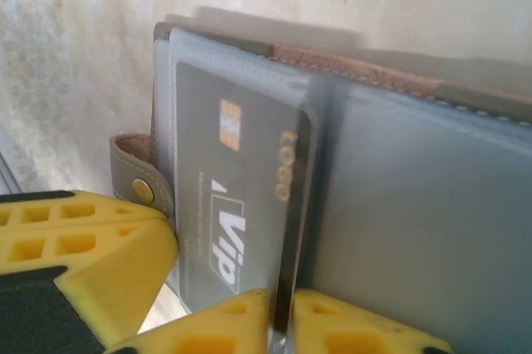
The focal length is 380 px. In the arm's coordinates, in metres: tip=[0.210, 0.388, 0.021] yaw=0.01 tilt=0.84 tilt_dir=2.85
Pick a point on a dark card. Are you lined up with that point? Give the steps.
Dark card: at (233, 208)
Where the gripper would land, going straight down: (282, 307)
Error right in the picture ≈ -0.017 m
Error up in the picture ≈ 0.022 m
Picture right, in the arm's axes = (cos(yaw), sin(yaw)) = (cos(0.01), sin(0.01)) = (1.000, 0.010)
Picture up, in the arm's axes = (-sin(yaw), cos(yaw)) = (-0.010, 1.000)
Move = error right * picture right + error up * picture up = -0.017 * (1.000, 0.010) + 0.022 * (-0.010, 1.000) = (-0.017, 0.022) m
Target = tip + move = (0.210, 0.388) + (-0.017, 0.022) = (0.193, 0.410) m
Length of the move = sqrt((-0.017)^2 + 0.022^2) = 0.028 m
Lined up (within 0.02 m)? 0.028 >= 0.02, so no
